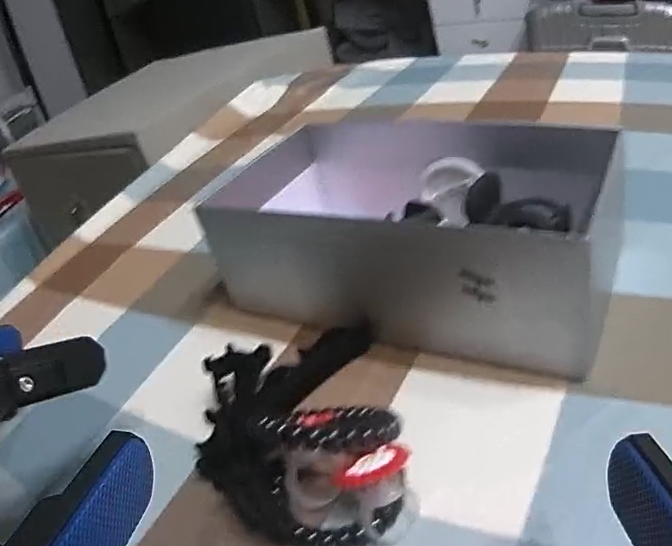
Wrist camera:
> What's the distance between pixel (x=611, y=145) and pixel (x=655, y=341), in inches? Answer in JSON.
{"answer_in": 3.5}
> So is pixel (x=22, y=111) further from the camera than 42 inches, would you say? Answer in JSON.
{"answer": true}
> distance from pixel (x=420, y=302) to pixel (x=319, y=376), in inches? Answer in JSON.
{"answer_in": 2.1}
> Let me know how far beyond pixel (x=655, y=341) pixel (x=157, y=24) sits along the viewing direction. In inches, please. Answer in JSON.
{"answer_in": 77.6}
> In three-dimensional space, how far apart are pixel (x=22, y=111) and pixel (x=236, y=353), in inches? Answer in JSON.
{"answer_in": 71.2}
